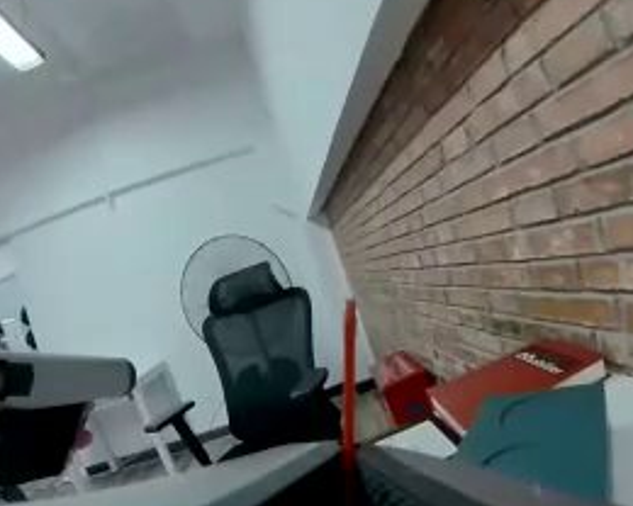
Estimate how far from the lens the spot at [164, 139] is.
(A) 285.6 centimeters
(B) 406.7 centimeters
A
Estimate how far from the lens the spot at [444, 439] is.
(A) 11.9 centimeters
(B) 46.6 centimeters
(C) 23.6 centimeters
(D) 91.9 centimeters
B
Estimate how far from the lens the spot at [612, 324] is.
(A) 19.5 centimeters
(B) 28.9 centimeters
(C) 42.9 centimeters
C
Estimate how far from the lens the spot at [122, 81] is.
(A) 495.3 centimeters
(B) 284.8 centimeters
B
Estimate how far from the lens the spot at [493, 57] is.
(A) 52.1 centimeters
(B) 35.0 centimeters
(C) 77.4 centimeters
A
